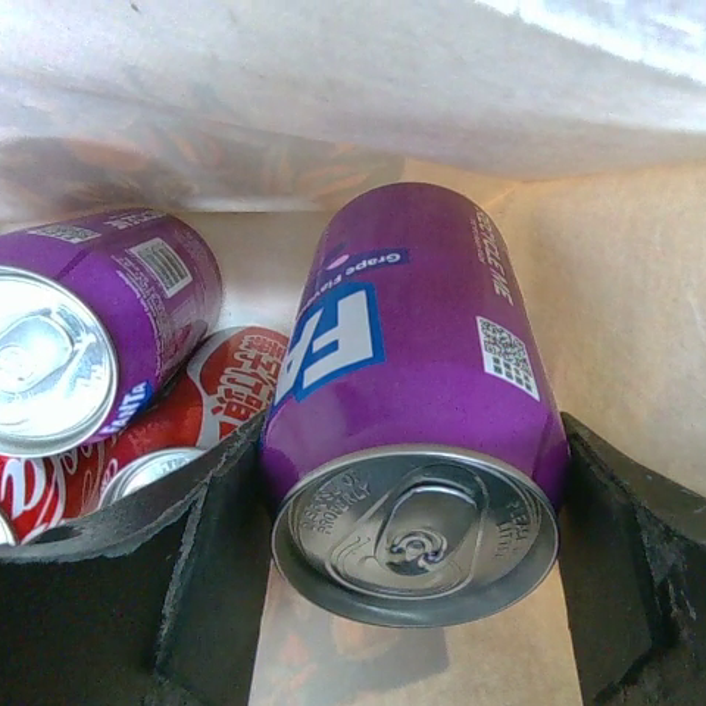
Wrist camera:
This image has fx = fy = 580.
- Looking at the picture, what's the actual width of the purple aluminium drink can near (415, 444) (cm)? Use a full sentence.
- The span of the purple aluminium drink can near (415, 444) from edge to edge is 5.7 cm.
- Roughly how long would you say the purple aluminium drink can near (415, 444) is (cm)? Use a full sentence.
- A ruler laid along the purple aluminium drink can near (415, 444) would read about 11.3 cm.
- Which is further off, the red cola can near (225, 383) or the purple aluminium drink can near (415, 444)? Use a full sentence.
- In terms of distance to the camera, between the red cola can near (225, 383) and the purple aluminium drink can near (415, 444) the larger belongs to the red cola can.
